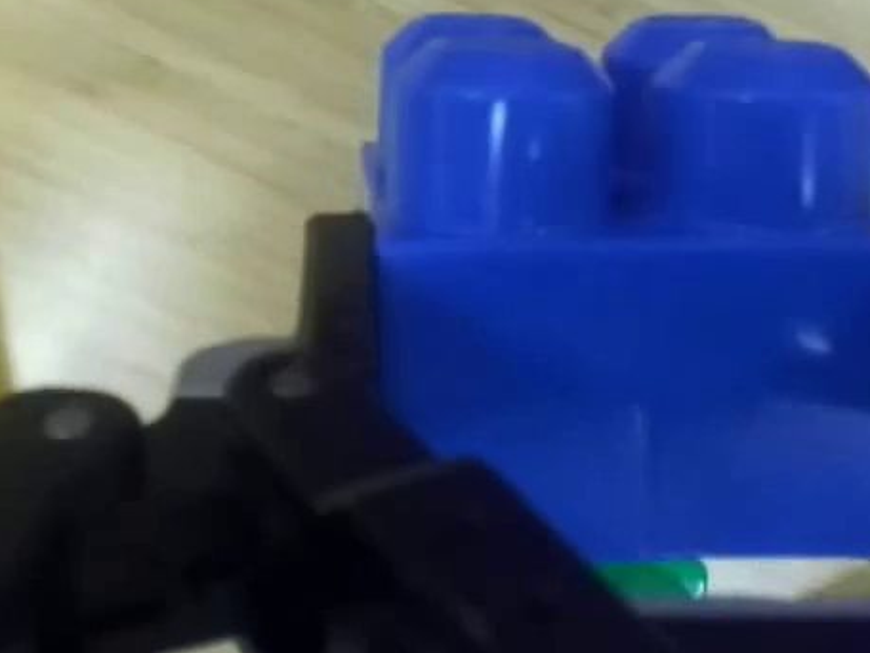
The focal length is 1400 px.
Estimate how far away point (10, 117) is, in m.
0.346
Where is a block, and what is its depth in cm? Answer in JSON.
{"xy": [651, 377], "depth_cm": 15.1}
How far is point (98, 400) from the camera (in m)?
0.118
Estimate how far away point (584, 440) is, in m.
0.151
